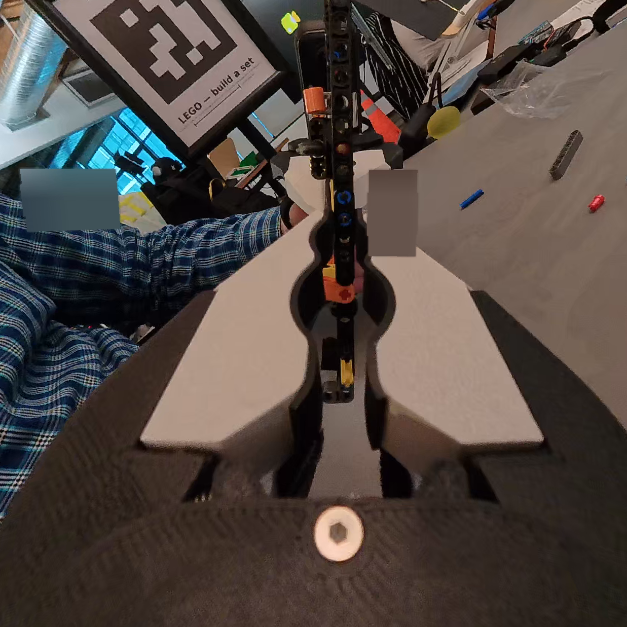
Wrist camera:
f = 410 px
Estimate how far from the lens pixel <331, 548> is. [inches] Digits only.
2.2
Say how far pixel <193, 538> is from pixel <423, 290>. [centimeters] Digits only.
6.4
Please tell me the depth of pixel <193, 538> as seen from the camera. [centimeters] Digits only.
5.5
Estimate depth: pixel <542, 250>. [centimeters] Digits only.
24.9
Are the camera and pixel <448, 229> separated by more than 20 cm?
yep
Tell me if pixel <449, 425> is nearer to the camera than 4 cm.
nope
